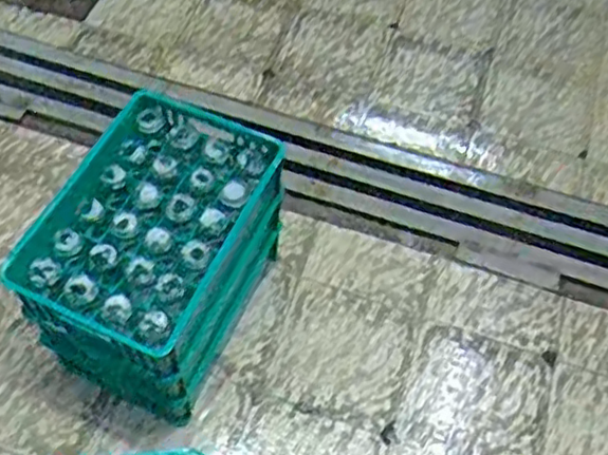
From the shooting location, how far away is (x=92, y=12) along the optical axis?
2.009m

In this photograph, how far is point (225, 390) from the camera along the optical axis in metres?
1.472

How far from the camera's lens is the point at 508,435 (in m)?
1.521

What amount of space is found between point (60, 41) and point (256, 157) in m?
1.089

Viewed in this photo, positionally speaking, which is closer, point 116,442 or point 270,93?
point 116,442

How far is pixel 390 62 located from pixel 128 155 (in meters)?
0.866

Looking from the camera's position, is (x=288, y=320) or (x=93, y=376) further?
(x=288, y=320)

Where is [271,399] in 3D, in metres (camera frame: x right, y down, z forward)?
(-0.071, 0.374, 1.485)

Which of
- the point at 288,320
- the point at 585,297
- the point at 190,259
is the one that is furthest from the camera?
the point at 585,297

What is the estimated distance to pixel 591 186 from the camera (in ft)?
6.842

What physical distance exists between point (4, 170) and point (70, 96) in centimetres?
39.7

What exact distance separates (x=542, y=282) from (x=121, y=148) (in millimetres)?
1099

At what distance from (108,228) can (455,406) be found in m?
0.851

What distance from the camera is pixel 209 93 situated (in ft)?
6.483

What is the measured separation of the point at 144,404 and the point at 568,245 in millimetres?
1176

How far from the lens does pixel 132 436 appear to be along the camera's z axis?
4.703 ft

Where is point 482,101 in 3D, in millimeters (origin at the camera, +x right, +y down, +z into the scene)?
(509, -360, 1999)

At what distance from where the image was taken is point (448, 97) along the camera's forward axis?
1.900 meters

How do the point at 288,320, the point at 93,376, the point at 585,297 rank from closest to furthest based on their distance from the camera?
the point at 93,376
the point at 288,320
the point at 585,297

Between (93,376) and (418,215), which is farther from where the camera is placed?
(418,215)

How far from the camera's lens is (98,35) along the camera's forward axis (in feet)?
6.608

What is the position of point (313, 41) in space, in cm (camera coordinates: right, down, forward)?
(2.6, -52.6, 194.4)

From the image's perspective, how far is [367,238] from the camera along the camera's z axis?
1711 mm
